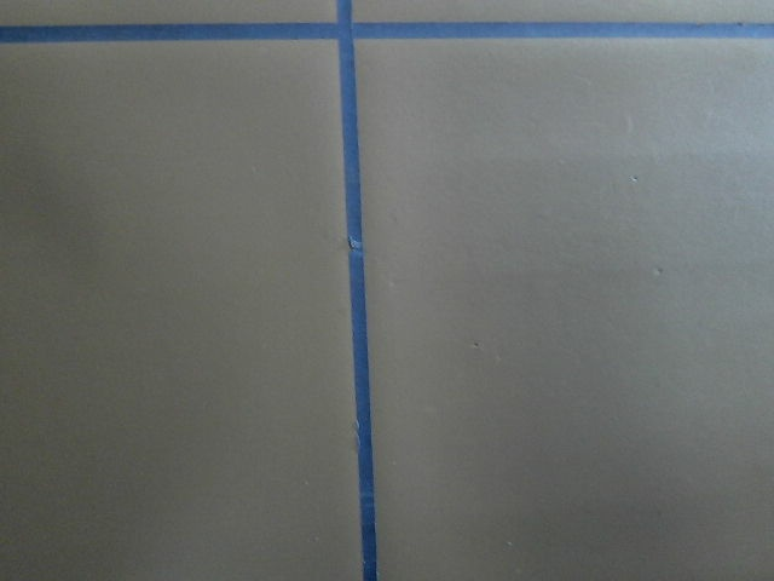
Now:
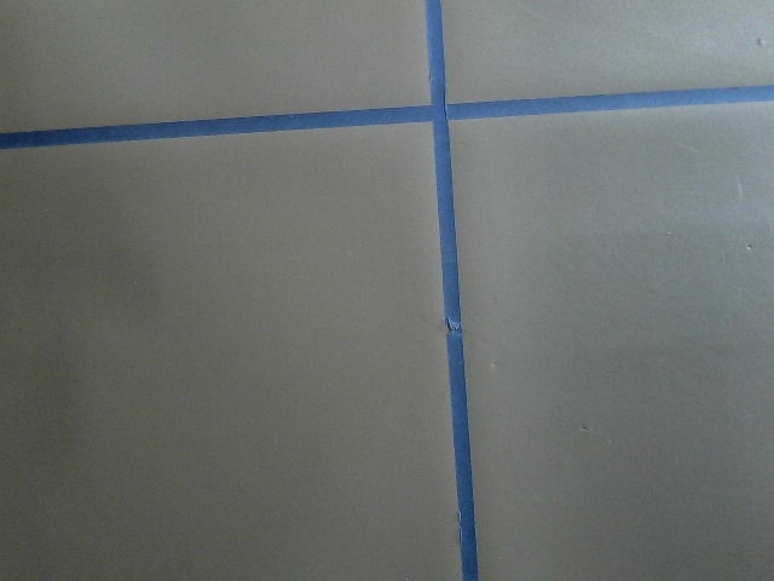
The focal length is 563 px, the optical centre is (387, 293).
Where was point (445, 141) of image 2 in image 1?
[350, 60]
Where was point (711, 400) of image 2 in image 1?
[593, 320]
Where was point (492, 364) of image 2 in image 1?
[391, 283]
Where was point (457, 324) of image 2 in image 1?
[359, 244]
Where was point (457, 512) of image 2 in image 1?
[354, 421]
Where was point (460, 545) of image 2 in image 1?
[356, 452]
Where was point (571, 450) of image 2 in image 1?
[462, 365]
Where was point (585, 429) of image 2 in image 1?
[476, 345]
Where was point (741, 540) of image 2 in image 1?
[614, 448]
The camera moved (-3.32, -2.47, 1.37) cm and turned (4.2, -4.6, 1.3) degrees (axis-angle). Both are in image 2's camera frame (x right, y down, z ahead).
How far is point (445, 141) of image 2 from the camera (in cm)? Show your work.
In image 1: (350, 60)
Lens distortion: small
With the camera's turn undone = (350, 60) rotated by (-4.2, 4.6, -1.3) degrees = (391, 108)
Parallax in x = 391 − 445 = -54 px
Pixels from centre = 391 − 387 = 4 px
Depth = (focal length × move right − pixels from centre × move ahead) ÷ parallax = (563 × (-3.32) − 4 × 1.37) ÷ (-54) = (-1869.16 − 5.48) ÷ (-54) = -1874.64 ÷ (-54) = 34.7 cm
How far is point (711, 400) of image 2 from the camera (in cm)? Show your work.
In image 1: (593, 320)
Lens distortion: small
With the camera's turn undone = (593, 320) rotated by (-4.2, 4.6, -1.3) degrees = (648, 358)
Parallax in x = 648 − 711 = -63 px
Pixels from centre = 648 − 387 = 261 px
Depth = (focal length × move right − pixels from centre × move ahead) ÷ parallax = (563 × (-3.32) − 261 × 1.37) ÷ (-63) = (-1869.16 − 357.57) ÷ (-63) = -2226.73 ÷ (-63) = 35.3 cm
